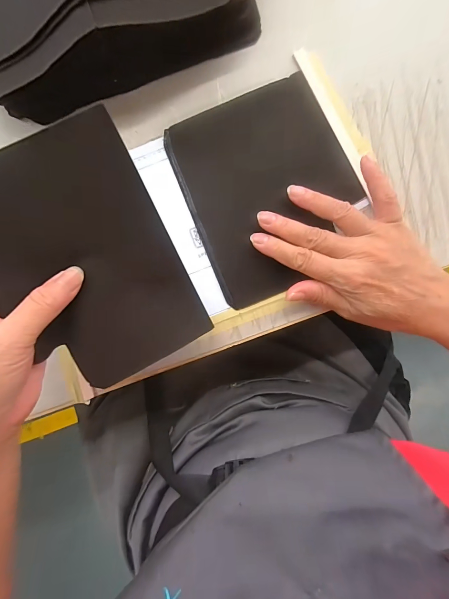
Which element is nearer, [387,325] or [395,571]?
[395,571]

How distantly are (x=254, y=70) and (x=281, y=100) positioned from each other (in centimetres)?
3.4

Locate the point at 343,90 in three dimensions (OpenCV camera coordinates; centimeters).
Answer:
(10.5, -18.4, 26.7)

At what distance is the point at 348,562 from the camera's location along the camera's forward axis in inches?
6.58

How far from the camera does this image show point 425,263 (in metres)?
0.25

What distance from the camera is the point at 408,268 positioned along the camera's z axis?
0.780 ft

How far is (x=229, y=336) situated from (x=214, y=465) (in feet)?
0.42

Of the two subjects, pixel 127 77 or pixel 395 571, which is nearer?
pixel 395 571

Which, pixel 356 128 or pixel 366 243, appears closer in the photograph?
pixel 366 243

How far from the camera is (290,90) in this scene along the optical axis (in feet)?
0.86

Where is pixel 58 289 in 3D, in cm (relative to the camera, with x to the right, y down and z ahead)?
(-11.3, -0.7, 20.5)

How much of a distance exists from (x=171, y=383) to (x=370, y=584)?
0.950 ft

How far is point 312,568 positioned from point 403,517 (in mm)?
64

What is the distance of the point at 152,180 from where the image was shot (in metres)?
0.27

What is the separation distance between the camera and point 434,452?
23.7 cm

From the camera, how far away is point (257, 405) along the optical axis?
33.6 centimetres

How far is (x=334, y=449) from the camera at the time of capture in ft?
0.79

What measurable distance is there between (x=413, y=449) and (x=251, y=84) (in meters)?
0.34

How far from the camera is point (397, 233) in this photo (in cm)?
25.0

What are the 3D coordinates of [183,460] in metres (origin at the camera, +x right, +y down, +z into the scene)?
(-0.043, 0.172, 0.322)

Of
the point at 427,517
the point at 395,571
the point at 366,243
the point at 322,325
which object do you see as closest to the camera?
the point at 395,571

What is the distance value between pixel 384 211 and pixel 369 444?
188 mm

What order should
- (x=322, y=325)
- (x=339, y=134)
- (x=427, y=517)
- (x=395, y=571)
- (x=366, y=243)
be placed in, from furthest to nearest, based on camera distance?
(x=322, y=325), (x=339, y=134), (x=366, y=243), (x=427, y=517), (x=395, y=571)
